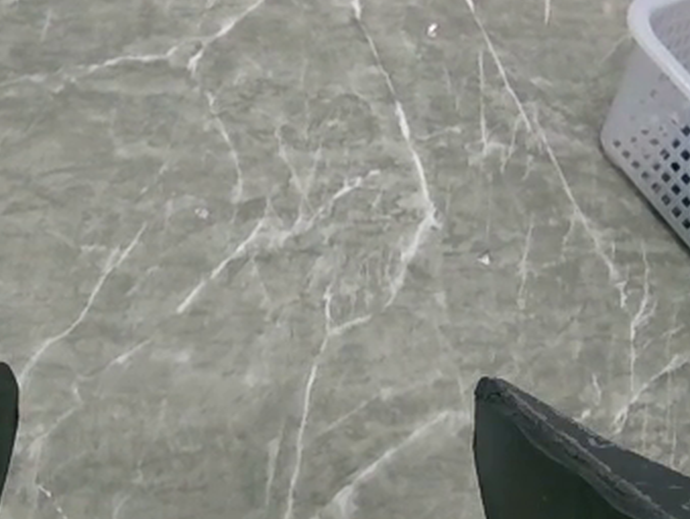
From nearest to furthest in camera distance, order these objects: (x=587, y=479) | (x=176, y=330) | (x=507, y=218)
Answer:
(x=587, y=479), (x=176, y=330), (x=507, y=218)

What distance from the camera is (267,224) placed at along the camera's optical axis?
46.7cm

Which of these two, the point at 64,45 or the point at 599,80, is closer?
the point at 64,45

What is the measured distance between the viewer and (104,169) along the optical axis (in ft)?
1.478

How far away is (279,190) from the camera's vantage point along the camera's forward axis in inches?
19.01

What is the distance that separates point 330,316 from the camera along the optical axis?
1.469 feet

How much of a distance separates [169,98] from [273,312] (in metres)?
0.158

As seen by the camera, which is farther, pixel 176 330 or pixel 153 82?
pixel 153 82

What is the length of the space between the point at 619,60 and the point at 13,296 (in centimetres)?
50.3

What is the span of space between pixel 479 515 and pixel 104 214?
10.14 inches

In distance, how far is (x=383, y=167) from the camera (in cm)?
52.0

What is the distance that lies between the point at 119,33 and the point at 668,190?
1.229 feet

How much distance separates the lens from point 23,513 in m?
0.340

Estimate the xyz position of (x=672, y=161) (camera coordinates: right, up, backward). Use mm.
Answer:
(208, 62, -530)

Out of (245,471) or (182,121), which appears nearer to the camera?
(245,471)

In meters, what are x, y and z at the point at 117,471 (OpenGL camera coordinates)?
(-0.108, -0.100, -0.364)

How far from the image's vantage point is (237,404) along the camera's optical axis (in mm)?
402

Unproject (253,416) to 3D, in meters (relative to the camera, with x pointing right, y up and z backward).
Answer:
(-0.047, -0.080, -0.401)

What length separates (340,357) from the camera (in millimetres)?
436

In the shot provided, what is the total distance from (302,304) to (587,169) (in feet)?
0.825

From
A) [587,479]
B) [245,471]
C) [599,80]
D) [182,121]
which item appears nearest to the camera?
[587,479]

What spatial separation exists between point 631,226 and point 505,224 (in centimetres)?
9.9

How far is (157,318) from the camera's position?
1.352ft
